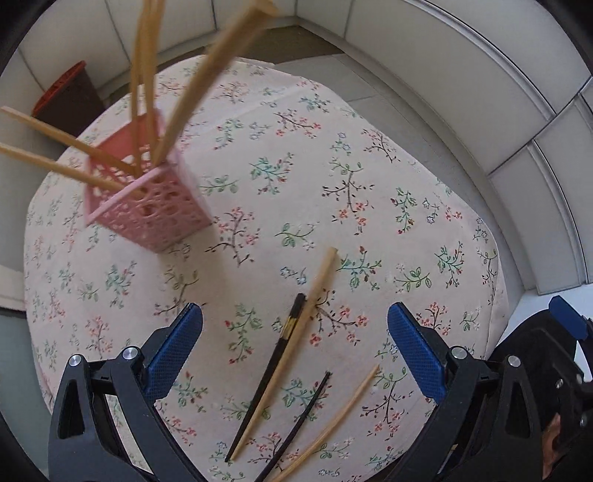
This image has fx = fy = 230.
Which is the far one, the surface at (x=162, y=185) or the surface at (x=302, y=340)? The surface at (x=302, y=340) is further.
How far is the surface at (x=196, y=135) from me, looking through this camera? It's about 9.4in away.
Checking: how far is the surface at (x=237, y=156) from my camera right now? The surface at (x=237, y=156) sits about 9.1in away.
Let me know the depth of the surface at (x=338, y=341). Around 7.3in.
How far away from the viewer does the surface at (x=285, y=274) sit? 7.9in, roughly.
